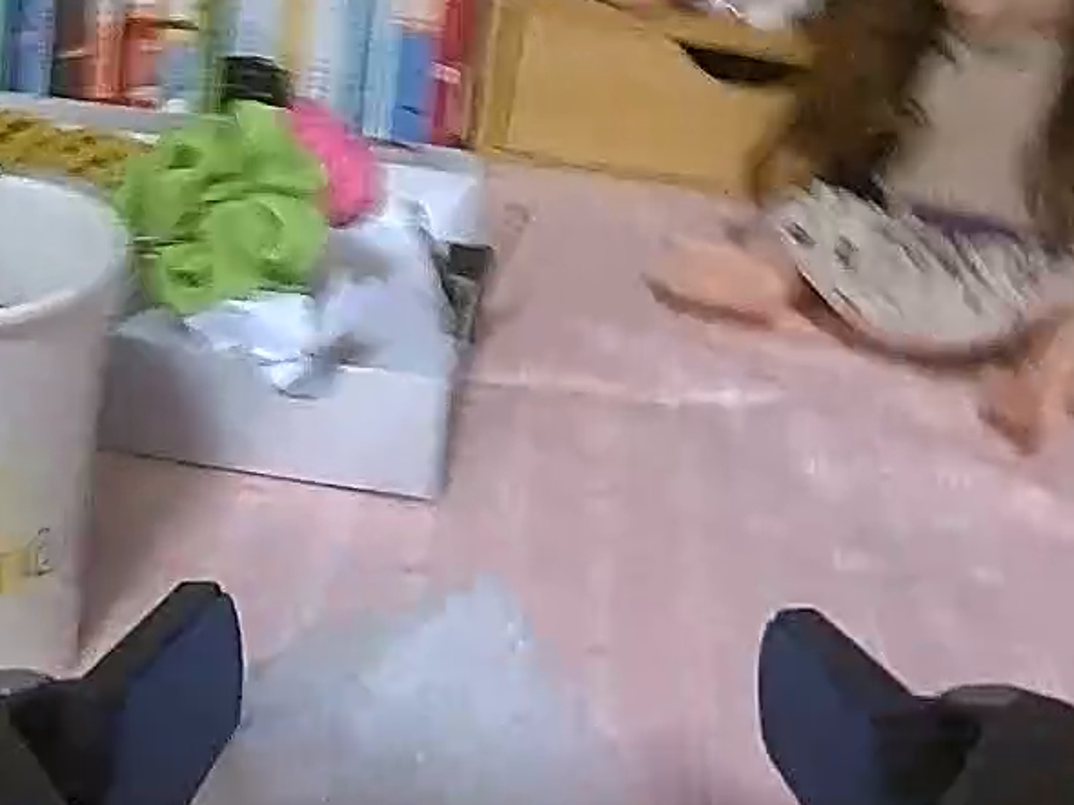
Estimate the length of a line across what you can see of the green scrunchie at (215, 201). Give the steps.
Real size ≈ 5.4 cm
Opposite edges: (195, 124), (259, 293)
Size in the image = √((259 - 195)² + (293 - 124)²) = 181 px
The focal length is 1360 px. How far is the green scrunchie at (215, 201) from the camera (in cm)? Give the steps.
Depth = focal length · real size / size in the image = 1360 · 5.4 / 181 = 40.6 cm
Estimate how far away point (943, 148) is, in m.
0.505
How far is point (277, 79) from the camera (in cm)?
71.0
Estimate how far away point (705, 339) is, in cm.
47.9
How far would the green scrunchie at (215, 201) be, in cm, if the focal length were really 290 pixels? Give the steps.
Depth = focal length · real size / size in the image = 290 · 5.4 / 181 = 8.7 cm
